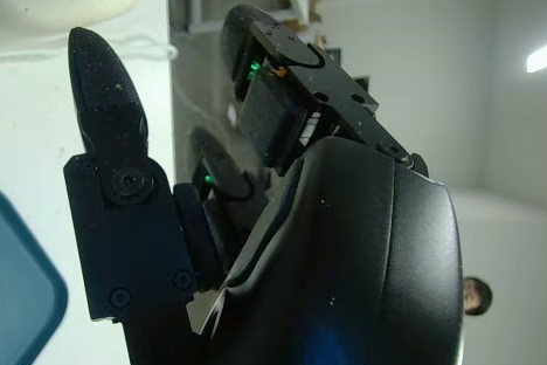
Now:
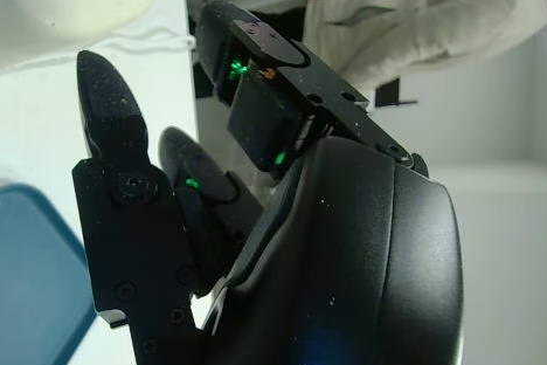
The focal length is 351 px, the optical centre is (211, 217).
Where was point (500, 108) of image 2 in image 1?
[459, 139]
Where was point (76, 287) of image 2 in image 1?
[35, 297]
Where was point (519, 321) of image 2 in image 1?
[472, 342]
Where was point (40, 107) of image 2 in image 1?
[8, 103]
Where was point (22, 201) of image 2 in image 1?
out of view
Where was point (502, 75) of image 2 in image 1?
[461, 109]
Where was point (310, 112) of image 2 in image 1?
moved
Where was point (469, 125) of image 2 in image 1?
[430, 154]
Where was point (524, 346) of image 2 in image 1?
out of view
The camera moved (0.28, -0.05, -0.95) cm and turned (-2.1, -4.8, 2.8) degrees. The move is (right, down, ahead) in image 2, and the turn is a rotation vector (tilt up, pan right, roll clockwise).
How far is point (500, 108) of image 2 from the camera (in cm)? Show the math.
In image 1: (459, 139)
Lens distortion: small
Without the rotation = (459, 139) rotated by (2.1, 4.8, -2.8) degrees = (504, 106)
Parallax in x = 504 - 500 = 4 px, too small to triangulate
Depth by eye ≈ 289.4 cm
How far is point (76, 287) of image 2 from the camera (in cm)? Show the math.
In image 1: (35, 297)
Lens distortion: small
Without the rotation = (35, 297) rotated by (2.1, 4.8, -2.8) degrees = (75, 288)
Parallax in x = 75 - 76 = -1 px, too small to triangulate
Depth by eye ≈ 35.6 cm
